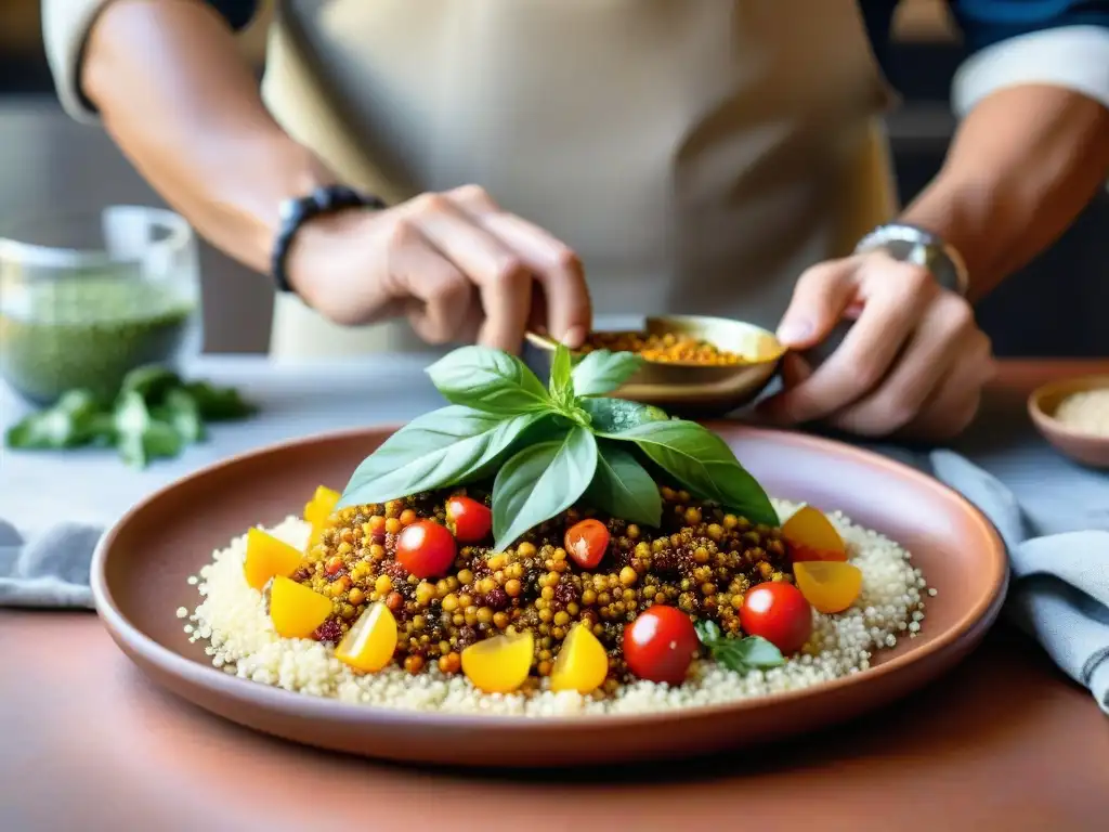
Prompt: How wide must the gripper open to fit around the diced yellow pepper @ (499, 662)? Use centimeters. Use a full sentence.
Response: Side to side, the width of the diced yellow pepper @ (499, 662) is about 2.4 centimeters.

Prompt: How wide must the gripper open to fit around the red cherry tomato @ (778, 615)? Use centimeters. Use a full sentence.
Response: Side to side, the width of the red cherry tomato @ (778, 615) is about 2.5 centimeters.

Prompt: the depth at the fresh basil sprig @ (551, 445)? Use centimeters. Use a full sentence.
Response: The image puts the fresh basil sprig @ (551, 445) at a depth of 66.7 centimeters.

Prompt: Give me the depth of the red cherry tomato @ (778, 615). Use centimeters. Use a full sentence.
Response: In this image, the depth of the red cherry tomato @ (778, 615) is roughly 63.1 centimeters.

Prompt: Which sits closer to the camera, the diced yellow pepper @ (499, 662) or the silver bracelet, in this frame? Use a full sentence.
Response: In the comparison between the diced yellow pepper @ (499, 662) and the silver bracelet, the closer to the camera is the diced yellow pepper.

